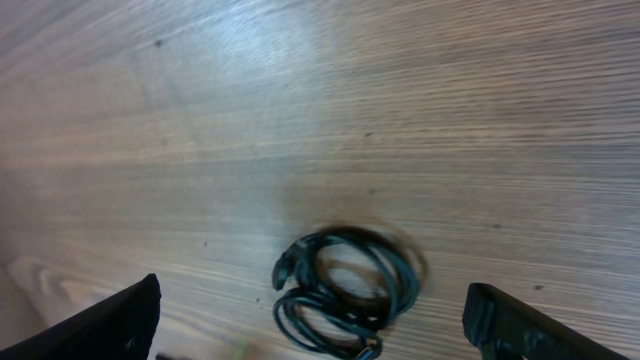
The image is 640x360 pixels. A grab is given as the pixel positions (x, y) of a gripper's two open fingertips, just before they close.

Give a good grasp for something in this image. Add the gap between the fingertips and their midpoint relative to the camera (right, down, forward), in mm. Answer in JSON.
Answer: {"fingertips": [[361, 289], [395, 339]], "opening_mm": 59, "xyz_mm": [54, 120, 284]}

